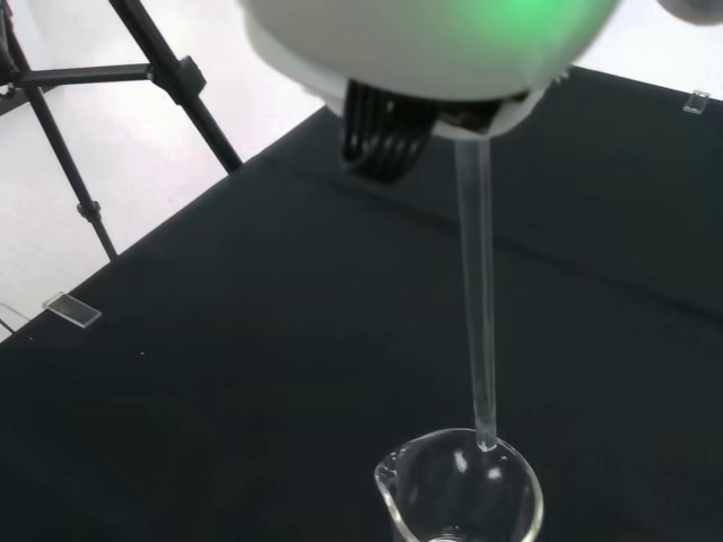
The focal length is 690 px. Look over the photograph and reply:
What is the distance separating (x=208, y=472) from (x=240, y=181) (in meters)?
0.31

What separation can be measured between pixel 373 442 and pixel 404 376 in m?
0.06

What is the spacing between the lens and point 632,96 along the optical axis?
0.75 meters

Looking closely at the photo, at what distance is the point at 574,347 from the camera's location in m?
0.49

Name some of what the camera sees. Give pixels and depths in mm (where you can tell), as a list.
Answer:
- rod (479, 305)
- tripod (102, 76): 655 mm

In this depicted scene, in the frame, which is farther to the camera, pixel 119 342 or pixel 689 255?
pixel 689 255

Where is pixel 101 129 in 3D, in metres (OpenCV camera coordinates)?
(-0.751, -0.408, 1.982)

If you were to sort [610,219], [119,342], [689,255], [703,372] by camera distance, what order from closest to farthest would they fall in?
[703,372]
[119,342]
[689,255]
[610,219]

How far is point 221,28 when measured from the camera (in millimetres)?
2274

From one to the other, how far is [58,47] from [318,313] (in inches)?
81.81

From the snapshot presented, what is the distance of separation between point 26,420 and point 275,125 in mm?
1461

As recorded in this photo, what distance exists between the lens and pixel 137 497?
0.41m

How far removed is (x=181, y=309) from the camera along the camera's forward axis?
0.53 metres

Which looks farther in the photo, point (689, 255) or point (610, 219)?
point (610, 219)

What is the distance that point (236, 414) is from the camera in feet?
1.48

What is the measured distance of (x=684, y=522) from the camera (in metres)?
0.39

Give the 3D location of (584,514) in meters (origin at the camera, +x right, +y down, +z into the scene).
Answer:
(0.125, 0.138, 0.395)

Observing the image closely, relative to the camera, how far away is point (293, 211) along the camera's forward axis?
614 millimetres
